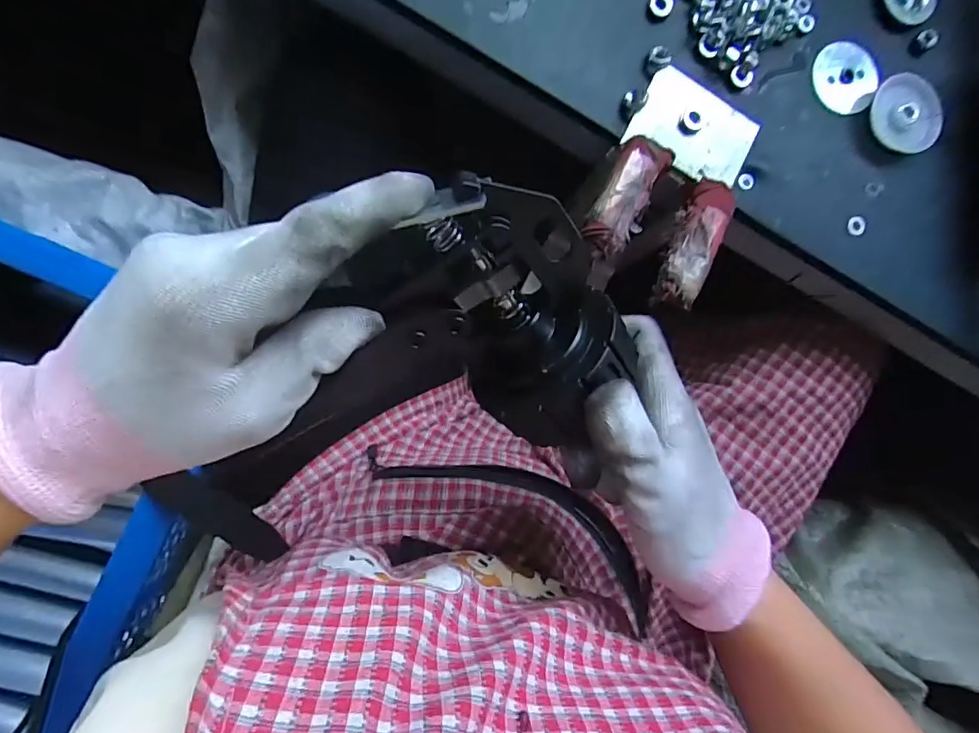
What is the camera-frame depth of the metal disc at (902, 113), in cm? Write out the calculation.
Edge pixels: (907, 72), (907, 155)
Real size across the line of sight ≈ 5.4 cm
Size in pixels = 155 - 72 = 83 px
Focal length ≈ 510 px
Depth = focal length × real size / size in pixels = 510 × 5.4 / 83 = 33.2 cm
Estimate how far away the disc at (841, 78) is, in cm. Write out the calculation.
Edge pixels: (844, 41), (844, 115)
Real size across the line of sight ≈ 4.8 cm
Size in pixels = 115 - 41 = 74 px
Depth = focal length × real size / size in pixels = 510 × 4.8 / 74 = 33.1 cm
